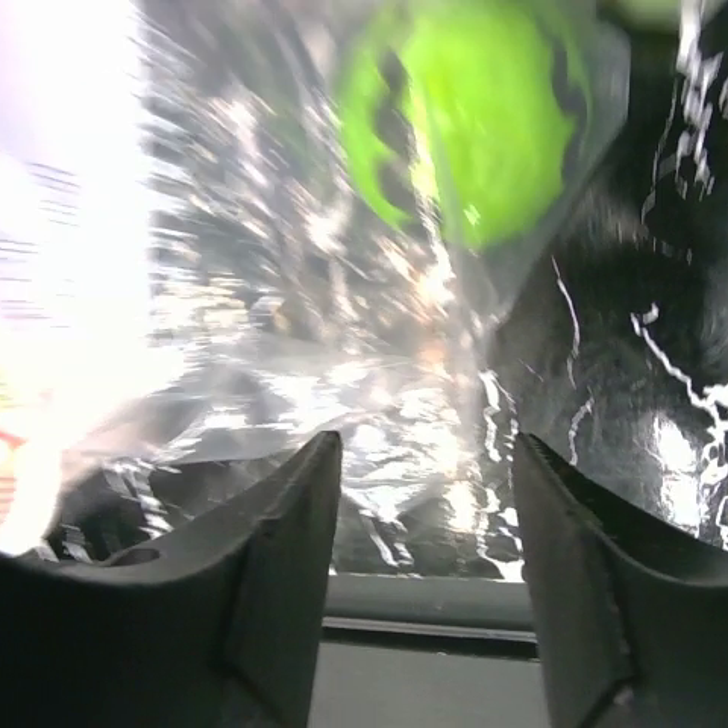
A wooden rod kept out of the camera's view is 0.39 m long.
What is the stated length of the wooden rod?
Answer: The wooden rod is 0.39 m long.
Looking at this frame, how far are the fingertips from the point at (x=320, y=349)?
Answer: About 15.4 centimeters.
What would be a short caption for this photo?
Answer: Gripper over shiny clear plastic
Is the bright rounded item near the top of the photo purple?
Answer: No, it's green.
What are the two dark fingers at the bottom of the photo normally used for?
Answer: They are normally used for gripping and picking up objects.
